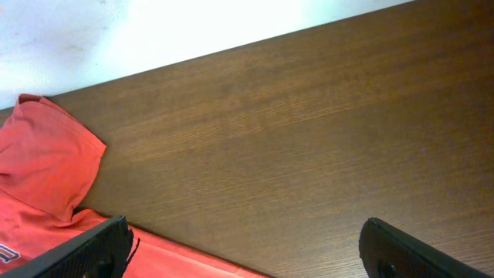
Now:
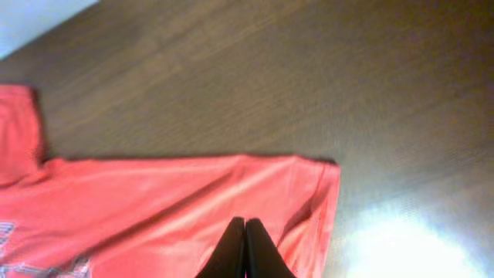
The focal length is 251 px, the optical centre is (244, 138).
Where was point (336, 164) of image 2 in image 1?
hidden
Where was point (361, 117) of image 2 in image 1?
[418, 209]
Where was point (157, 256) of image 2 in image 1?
out of view
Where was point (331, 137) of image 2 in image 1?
[388, 221]
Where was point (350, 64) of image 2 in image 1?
[413, 159]
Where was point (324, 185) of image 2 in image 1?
hidden
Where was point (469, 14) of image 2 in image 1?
out of view
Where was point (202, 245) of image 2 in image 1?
out of view
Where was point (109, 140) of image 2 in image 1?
[175, 179]
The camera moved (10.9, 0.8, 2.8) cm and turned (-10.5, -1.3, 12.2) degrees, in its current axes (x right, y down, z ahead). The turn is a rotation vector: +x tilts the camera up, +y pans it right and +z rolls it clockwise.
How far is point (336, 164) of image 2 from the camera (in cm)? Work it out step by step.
Match in image 1: hidden, so can't triangulate
Depth by eye ≈ 32.2 cm
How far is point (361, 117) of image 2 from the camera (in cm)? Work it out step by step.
Match in image 1: (418, 209)
Lens distortion: small
Corrected for the turn = (418, 209) rotated by (10.5, 1.3, -12.2) degrees = (429, 124)
Disparity in x = 429 - 361 = 68 px
Pixels from centre = 429 - 244 = 185 px
Depth = (focal length * move right - pixels from centre * move ahead) / disparity = (251 * 10.9 - 185 * 2.8) / 68 = (2735.9 - 518) / 68 = 2217.9 / 68 = 32.6 cm
